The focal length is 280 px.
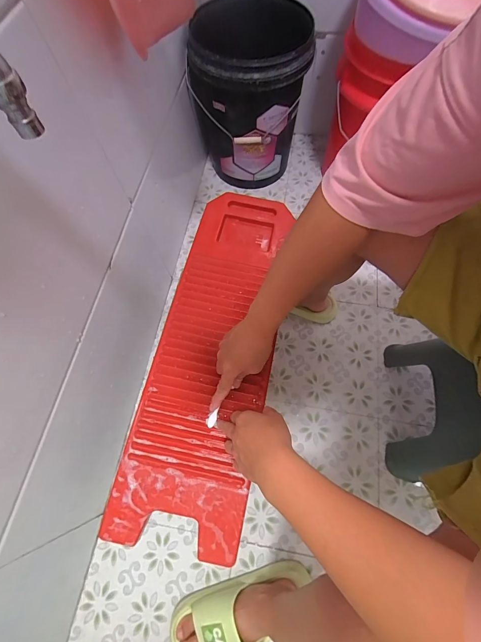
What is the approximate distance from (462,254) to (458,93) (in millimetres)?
209

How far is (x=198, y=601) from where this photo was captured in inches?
22.03

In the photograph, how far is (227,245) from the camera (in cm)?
57.7

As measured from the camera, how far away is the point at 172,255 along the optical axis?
0.886m

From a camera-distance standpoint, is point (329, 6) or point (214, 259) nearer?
point (214, 259)

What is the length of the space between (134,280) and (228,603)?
0.710 m

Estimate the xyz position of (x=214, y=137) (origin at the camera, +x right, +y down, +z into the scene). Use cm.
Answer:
(-7.7, -54.4, 83.3)

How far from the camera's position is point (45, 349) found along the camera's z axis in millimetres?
439

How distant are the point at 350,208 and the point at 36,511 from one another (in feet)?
2.617

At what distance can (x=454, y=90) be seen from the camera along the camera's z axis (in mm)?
179

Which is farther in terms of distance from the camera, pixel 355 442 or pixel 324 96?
pixel 324 96

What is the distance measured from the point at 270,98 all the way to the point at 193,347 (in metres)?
0.656

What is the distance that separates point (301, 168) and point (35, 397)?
1028 millimetres

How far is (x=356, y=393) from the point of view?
2.362 ft

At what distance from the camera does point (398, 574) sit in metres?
0.198

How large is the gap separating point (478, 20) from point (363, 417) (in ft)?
2.287

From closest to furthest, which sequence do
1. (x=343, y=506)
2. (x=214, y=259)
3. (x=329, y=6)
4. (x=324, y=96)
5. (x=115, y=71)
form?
(x=343, y=506), (x=214, y=259), (x=115, y=71), (x=329, y=6), (x=324, y=96)

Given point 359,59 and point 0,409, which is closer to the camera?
point 0,409

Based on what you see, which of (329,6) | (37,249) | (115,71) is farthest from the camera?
(329,6)

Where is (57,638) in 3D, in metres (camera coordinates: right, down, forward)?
(-0.357, 0.618, 0.562)

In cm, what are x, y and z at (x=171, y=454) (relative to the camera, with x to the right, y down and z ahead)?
(-10.4, 20.2, 43.2)

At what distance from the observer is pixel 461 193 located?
0.820 ft

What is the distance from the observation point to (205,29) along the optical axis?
2.514ft
